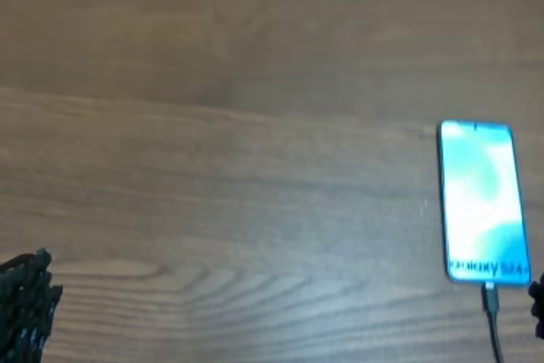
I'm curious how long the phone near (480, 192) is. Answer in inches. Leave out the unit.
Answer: 6.2
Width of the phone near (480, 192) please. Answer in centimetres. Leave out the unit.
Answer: 7.8
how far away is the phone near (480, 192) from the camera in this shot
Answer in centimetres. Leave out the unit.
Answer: 46.3
